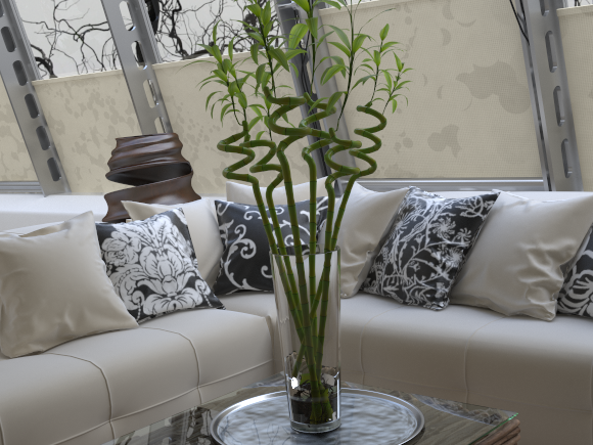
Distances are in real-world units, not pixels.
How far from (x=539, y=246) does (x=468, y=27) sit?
1963mm

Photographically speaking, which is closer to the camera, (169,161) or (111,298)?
(111,298)

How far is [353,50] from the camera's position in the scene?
240cm

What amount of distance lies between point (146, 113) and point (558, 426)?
438cm

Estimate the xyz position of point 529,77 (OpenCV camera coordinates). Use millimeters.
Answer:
(1210, -758, 4898)

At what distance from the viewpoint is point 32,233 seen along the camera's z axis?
147 inches

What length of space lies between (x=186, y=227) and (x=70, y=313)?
88cm

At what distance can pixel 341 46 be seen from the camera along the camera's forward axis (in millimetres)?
2378

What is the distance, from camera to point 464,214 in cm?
383

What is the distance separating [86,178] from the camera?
25.7 feet

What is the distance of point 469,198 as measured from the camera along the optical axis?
12.7 feet

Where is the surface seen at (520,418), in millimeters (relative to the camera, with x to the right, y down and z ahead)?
(784, 691, 3254)

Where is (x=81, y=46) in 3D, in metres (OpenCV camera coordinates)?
(-1.73, -1.42, 7.22)

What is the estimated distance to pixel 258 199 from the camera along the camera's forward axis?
2.55 meters

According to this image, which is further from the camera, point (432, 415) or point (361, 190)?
point (361, 190)

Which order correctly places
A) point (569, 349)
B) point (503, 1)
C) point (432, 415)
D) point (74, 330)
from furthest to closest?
point (503, 1) → point (74, 330) → point (569, 349) → point (432, 415)

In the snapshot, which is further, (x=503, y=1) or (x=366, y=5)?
(x=366, y=5)

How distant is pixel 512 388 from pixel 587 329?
34 cm

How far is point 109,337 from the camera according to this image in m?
3.57

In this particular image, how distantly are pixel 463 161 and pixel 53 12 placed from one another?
12.0 ft

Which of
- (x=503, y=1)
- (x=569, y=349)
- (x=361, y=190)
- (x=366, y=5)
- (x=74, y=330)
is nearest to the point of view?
(x=569, y=349)

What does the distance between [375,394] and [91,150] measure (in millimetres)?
5267

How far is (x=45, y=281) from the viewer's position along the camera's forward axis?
351 cm
